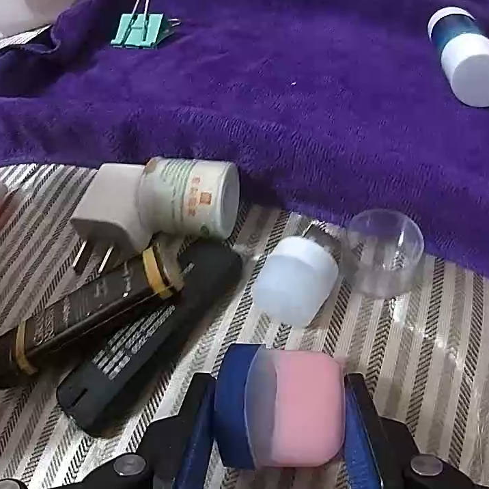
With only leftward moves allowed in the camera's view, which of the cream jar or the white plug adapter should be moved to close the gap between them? The cream jar
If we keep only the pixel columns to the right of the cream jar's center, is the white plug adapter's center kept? No
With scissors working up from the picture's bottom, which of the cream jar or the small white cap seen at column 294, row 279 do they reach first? The small white cap
